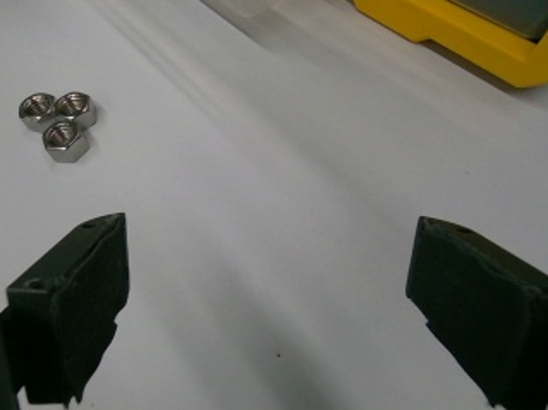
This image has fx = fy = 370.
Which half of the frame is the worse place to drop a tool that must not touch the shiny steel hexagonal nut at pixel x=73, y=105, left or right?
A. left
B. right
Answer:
A
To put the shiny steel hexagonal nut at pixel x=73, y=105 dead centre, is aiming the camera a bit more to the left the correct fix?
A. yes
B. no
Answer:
A
